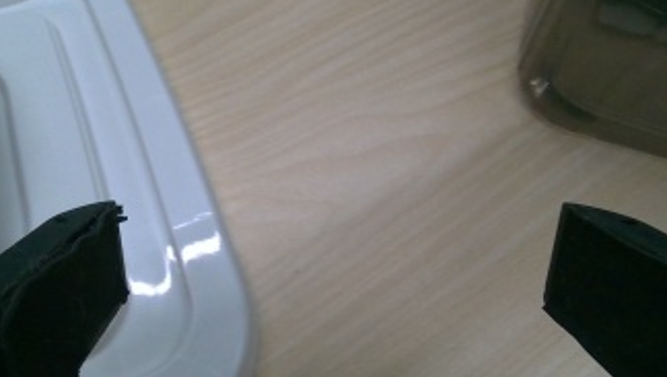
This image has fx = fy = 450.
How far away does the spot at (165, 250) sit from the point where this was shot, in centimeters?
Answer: 15 cm.
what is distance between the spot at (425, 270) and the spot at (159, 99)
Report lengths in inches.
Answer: 5 in.
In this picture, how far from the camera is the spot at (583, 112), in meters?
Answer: 0.20 m.
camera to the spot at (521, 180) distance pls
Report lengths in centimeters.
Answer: 18 cm.
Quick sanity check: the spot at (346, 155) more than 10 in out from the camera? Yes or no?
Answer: No.
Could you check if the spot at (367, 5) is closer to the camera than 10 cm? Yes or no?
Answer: No.
